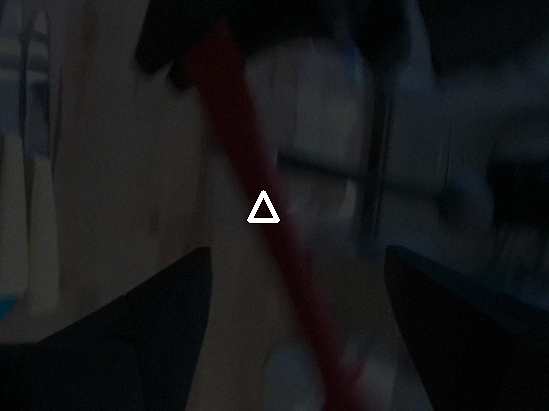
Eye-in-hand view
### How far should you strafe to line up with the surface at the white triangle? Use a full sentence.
The left-right offset of the surface at the white triangle with respect to the end effector is 14mm to the left.

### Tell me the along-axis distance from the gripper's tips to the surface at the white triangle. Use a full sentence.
The forward distance from the fingertips along the gripper's pointing direction to the surface at the white triangle is 32mm.

